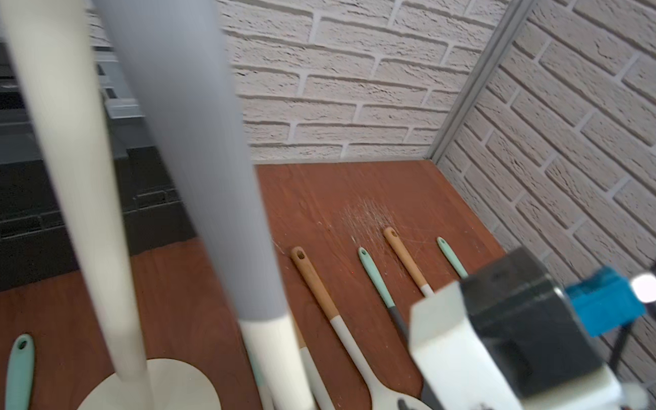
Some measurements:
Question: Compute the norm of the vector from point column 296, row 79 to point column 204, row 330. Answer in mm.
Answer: 418 millimeters

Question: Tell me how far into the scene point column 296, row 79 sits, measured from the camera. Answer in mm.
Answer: 622 millimeters

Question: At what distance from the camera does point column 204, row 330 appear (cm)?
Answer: 41.6 centimeters

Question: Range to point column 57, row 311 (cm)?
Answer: 38.7 centimeters

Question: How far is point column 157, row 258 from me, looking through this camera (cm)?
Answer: 46.6 centimeters

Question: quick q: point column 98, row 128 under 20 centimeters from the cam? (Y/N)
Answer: Y

